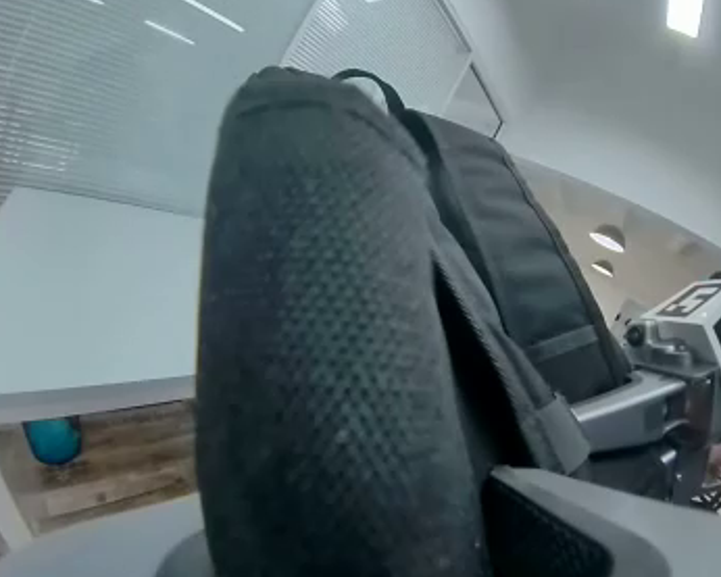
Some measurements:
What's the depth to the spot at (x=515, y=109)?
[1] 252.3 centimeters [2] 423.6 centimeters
[1]
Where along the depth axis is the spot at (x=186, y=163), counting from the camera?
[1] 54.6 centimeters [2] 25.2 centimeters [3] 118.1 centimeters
[3]
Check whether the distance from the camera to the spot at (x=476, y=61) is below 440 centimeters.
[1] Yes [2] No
[1]
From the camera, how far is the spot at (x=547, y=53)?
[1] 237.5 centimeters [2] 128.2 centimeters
[1]
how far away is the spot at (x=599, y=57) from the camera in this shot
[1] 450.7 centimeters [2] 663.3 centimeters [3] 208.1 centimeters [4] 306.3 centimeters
[3]
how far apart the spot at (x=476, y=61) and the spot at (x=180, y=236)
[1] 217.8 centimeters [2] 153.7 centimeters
[1]
